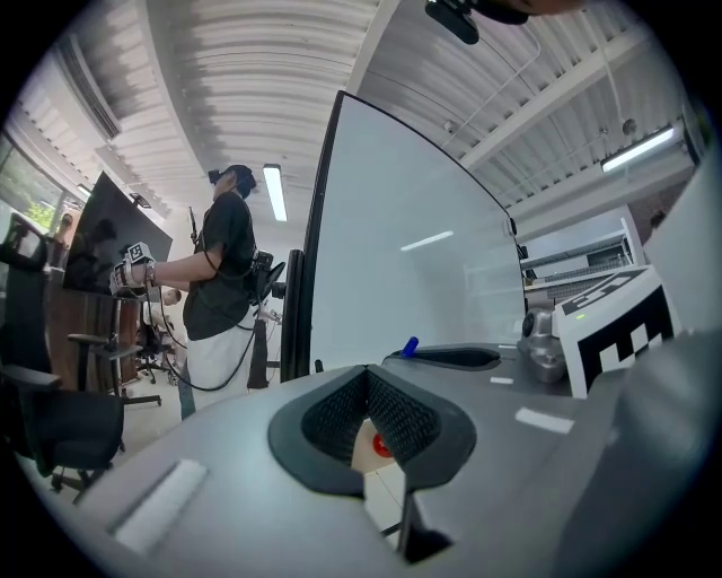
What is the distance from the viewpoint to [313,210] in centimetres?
26.0

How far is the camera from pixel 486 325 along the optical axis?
1.655ft

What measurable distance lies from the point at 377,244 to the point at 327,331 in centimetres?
18.3

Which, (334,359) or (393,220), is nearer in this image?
(334,359)

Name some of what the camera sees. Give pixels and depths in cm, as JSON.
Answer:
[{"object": "marker", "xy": [410, 348], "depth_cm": 13.6}]

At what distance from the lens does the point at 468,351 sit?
0.123 meters

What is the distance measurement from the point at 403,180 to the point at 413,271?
0.246 meters

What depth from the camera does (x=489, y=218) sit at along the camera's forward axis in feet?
2.173

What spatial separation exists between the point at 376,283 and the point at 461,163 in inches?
93.10

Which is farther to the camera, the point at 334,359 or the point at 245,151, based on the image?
the point at 245,151

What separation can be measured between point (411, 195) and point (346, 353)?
39.4 centimetres

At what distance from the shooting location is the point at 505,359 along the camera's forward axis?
9.7cm

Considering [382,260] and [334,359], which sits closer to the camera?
[334,359]

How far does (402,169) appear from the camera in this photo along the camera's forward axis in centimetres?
39.8

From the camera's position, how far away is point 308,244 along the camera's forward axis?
24.8 centimetres

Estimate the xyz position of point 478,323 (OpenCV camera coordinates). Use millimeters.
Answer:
(372, 116, 476)

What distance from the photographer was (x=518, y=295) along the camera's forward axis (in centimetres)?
73.9

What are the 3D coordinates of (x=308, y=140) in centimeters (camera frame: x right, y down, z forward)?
(-60.1, -164.4, 151.1)
